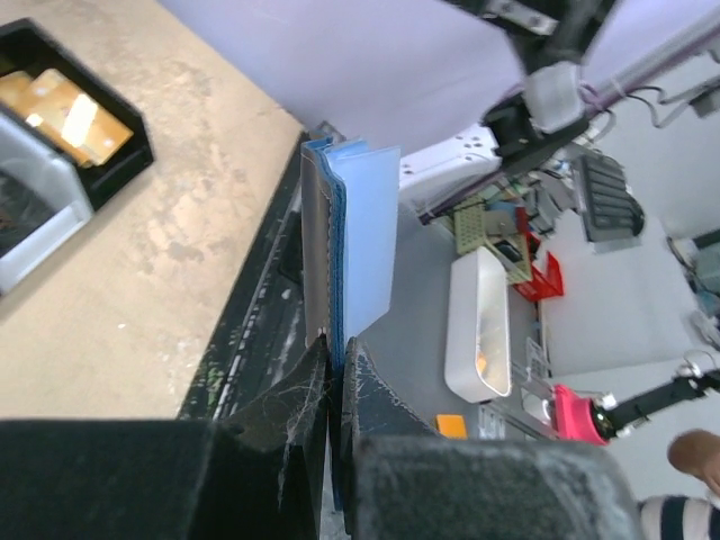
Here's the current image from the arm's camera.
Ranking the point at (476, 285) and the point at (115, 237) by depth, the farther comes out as the point at (476, 285).
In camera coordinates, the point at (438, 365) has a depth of 832mm.
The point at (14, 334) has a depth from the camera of 411mm.
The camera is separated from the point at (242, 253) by 635mm.
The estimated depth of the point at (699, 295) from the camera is 2641mm.
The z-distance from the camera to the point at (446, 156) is 604mm.
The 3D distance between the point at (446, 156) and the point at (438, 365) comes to 405mm.
